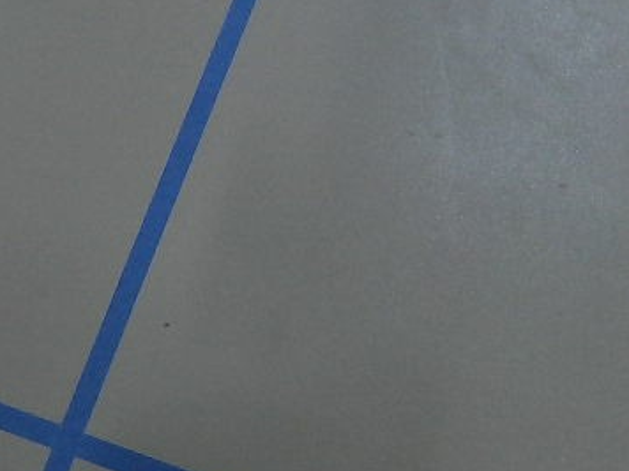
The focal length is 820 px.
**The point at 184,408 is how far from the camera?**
0.328 m

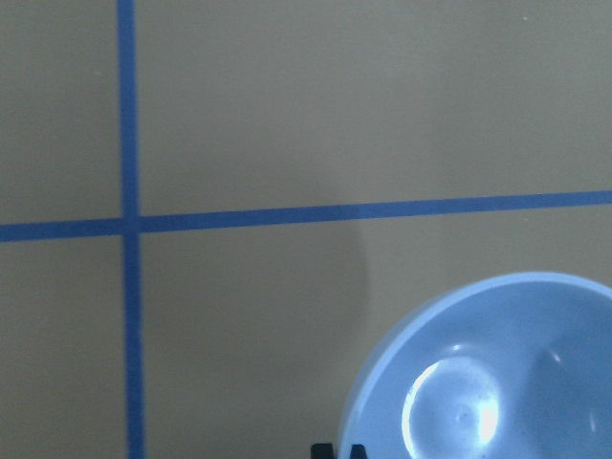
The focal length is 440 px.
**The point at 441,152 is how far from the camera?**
0.297 m

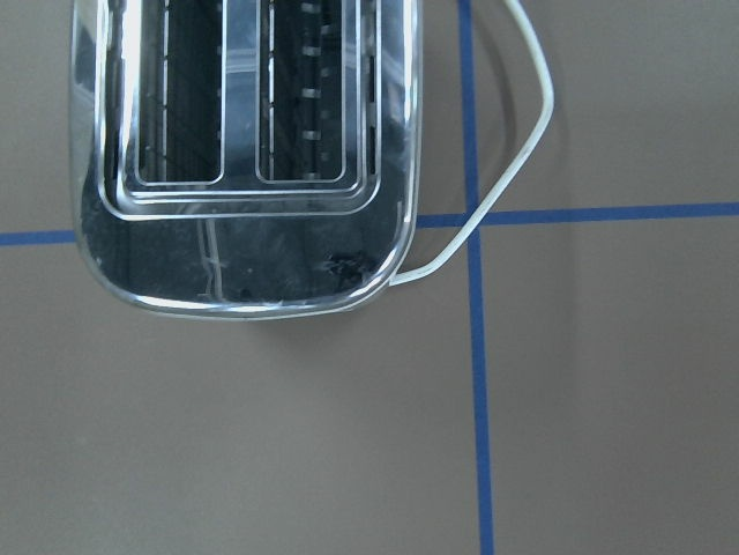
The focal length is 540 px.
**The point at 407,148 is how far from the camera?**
0.230 m

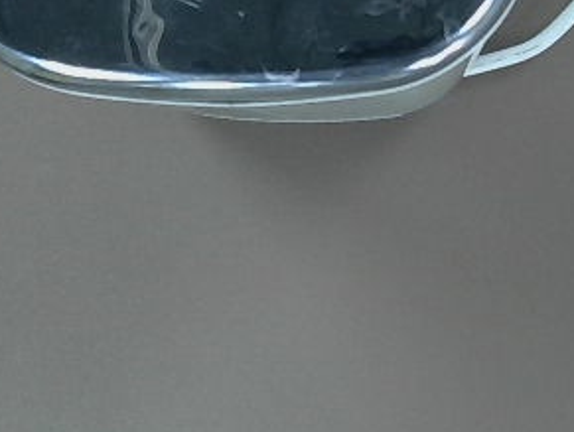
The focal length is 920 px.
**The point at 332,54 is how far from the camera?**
0.214 m

